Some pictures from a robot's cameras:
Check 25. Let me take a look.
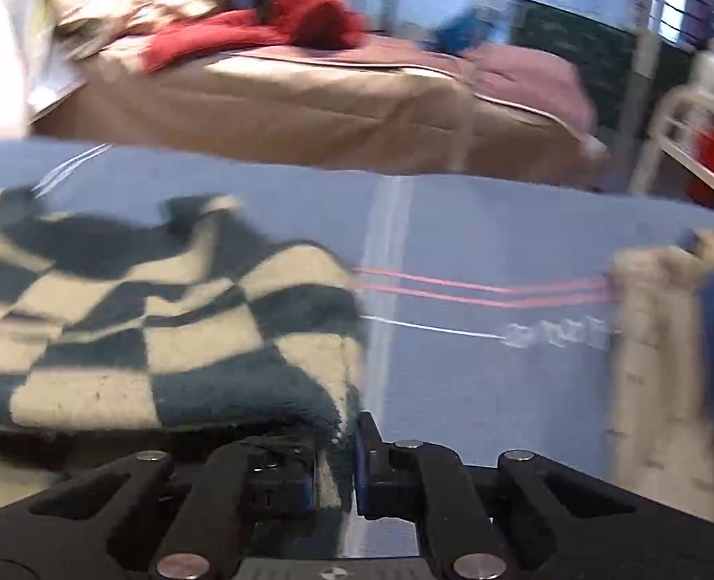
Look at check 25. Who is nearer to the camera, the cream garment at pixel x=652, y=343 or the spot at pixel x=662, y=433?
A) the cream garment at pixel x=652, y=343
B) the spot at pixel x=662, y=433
B) the spot at pixel x=662, y=433

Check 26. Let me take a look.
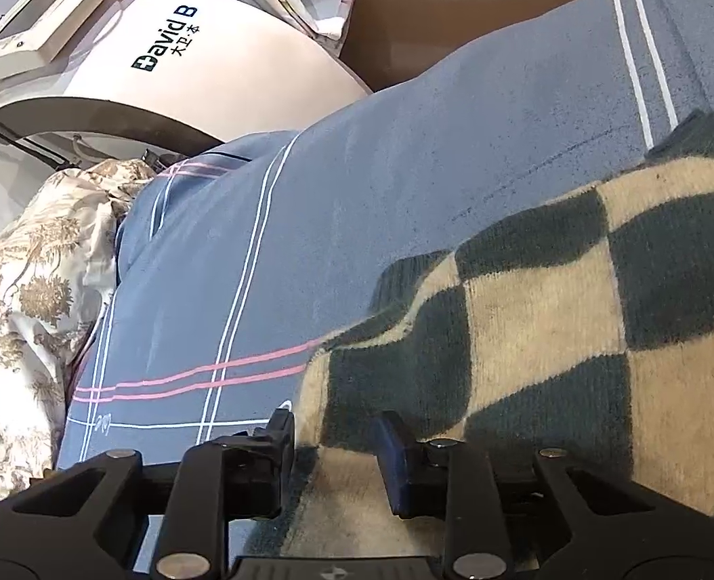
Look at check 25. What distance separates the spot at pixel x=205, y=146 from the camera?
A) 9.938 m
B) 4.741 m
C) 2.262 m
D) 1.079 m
D) 1.079 m

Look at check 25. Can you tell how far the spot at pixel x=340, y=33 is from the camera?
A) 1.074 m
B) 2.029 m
A) 1.074 m

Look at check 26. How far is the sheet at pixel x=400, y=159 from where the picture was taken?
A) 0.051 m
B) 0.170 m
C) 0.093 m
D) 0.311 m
D) 0.311 m

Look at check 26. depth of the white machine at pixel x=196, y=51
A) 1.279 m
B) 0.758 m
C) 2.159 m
B) 0.758 m

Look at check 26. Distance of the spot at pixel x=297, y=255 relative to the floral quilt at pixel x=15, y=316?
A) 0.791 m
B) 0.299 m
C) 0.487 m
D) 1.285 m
C) 0.487 m

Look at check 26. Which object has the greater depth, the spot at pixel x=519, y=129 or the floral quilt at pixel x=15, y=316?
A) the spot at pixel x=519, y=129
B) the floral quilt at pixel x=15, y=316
B) the floral quilt at pixel x=15, y=316

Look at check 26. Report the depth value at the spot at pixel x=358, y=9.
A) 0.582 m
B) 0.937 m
B) 0.937 m

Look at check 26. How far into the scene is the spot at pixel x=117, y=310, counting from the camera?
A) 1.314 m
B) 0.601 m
B) 0.601 m

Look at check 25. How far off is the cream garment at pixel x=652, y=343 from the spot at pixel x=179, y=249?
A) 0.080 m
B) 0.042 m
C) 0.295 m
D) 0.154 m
C) 0.295 m

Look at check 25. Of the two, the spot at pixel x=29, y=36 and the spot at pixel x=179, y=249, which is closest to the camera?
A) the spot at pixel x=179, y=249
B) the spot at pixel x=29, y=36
A) the spot at pixel x=179, y=249

